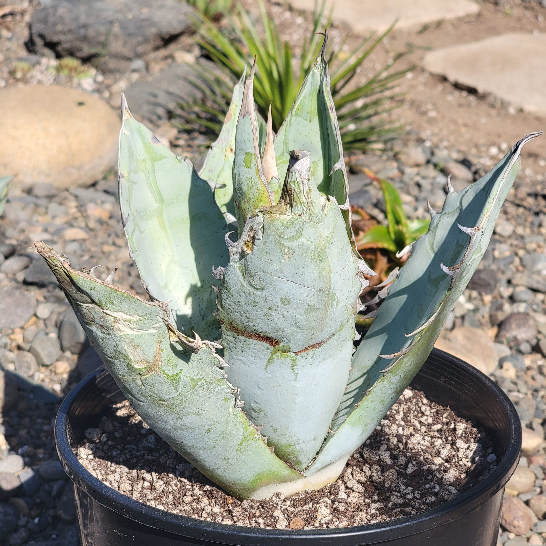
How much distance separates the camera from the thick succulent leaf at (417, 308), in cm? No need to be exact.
Approximately 55 cm.

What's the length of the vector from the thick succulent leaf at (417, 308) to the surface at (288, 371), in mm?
Roughly 92 mm.

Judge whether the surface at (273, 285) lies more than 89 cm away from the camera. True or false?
False

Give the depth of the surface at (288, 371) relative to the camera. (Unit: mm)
Estimated at 513 mm.

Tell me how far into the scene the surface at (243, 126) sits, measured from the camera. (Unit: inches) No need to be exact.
The depth is 19 in.

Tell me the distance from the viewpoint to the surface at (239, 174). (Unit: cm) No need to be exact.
49 cm.

